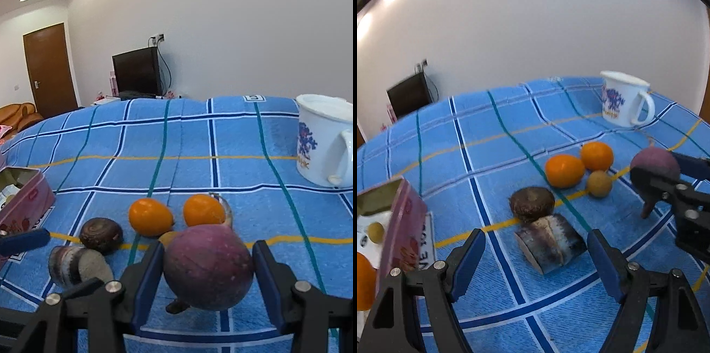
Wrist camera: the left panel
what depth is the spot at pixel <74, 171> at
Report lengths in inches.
roughly 12.5 inches

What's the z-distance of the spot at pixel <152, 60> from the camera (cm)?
roughly 161.9 centimeters

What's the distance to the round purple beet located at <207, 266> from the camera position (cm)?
roughly 9.2 centimeters

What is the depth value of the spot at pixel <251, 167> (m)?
roughly 0.268 meters

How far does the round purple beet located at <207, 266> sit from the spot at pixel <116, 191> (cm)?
roughly 19.0 centimeters

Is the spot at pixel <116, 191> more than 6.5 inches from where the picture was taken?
yes

